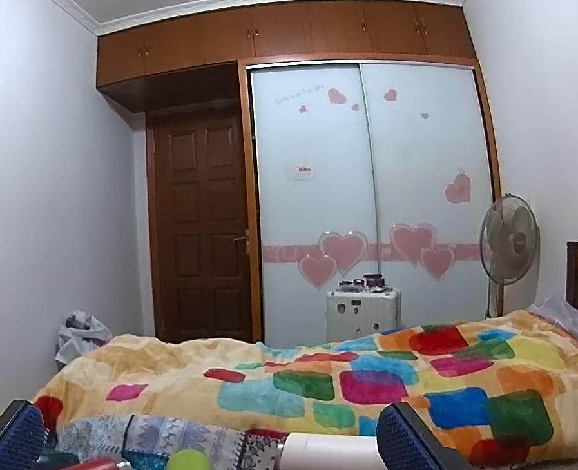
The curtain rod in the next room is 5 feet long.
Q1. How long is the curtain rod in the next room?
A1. The curtain rod in the next room is 5 feet long.

Q2. So how far away from us is the standing fan @ (508, 243) in this picture?
A2. The depth is 1.71 m.

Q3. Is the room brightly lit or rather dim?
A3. The room is rather dim, with soft, even light and no harsh glare.

Q4. For the point at (56, 49) and the brown panelled door @ (203, 230), which is farther from the camera?
A4. Probably the brown panelled door @ (203, 230).

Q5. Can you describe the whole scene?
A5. A bed with a multicoloured patch-patterned cover stretches across the room. Behind it are a brown door, a white sliding wardrobe decorated with pink hearts, and a standing fan on the right. Two dark gripper fingers reach in at the bottom, near a few objects that are only partly in view.

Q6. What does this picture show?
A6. It shows a bedroom with a colourful patterned cover in the foreground and a closed door and furniture along the back wall.

